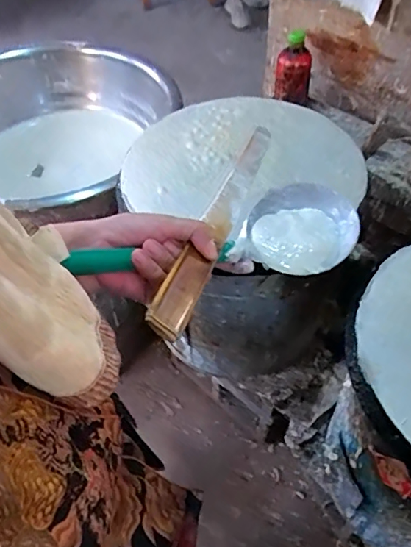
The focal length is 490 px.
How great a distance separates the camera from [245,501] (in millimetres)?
1265

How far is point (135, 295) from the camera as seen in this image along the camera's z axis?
416 mm

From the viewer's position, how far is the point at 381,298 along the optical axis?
0.623 meters

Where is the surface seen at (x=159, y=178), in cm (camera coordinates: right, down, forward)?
(-7.2, -15.0, 78.2)

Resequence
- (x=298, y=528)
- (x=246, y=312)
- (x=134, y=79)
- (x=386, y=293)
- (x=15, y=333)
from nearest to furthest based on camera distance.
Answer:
(x=15, y=333) → (x=386, y=293) → (x=246, y=312) → (x=298, y=528) → (x=134, y=79)

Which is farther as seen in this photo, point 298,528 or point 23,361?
point 298,528

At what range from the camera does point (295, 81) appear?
1.137 m

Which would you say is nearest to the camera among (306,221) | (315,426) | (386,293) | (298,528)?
(306,221)

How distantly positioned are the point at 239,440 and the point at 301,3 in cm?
112.9

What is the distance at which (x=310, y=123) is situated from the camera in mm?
882

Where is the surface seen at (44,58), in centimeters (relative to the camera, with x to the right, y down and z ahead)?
(-44.5, -59.3, 137.5)

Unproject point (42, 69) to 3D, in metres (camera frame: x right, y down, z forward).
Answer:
(-0.462, -0.576, 1.406)

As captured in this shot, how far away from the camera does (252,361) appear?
943mm

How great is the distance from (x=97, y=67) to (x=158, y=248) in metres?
1.145

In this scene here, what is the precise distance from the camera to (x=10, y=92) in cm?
135.0

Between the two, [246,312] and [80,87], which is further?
[80,87]

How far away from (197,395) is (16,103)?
3.208 ft

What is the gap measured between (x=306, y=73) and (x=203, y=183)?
55.4 cm

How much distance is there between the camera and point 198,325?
0.891 m

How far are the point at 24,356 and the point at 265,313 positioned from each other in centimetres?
63.1

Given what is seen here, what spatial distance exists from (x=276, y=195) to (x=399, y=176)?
58.5cm

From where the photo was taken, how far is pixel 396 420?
1.707ft

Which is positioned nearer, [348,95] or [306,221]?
[306,221]
